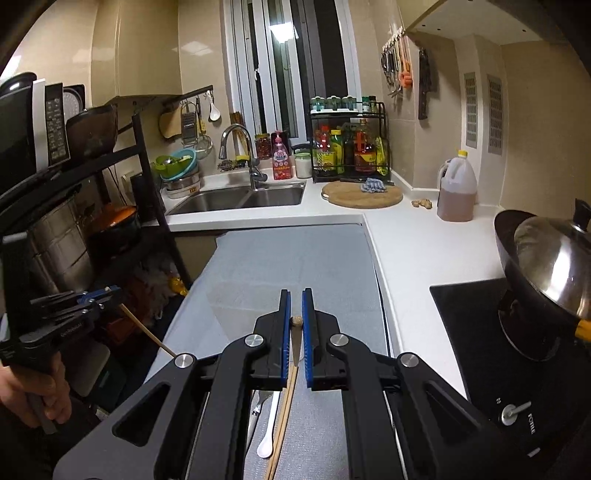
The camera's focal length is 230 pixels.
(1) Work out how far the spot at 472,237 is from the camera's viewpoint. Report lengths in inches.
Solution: 21.7
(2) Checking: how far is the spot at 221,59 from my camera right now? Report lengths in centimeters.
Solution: 97.1
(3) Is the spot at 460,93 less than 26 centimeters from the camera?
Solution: no
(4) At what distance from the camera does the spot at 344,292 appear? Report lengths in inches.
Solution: 20.3
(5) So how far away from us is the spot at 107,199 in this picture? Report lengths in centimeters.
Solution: 81.8
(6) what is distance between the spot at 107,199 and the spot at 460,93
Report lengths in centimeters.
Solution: 162.0
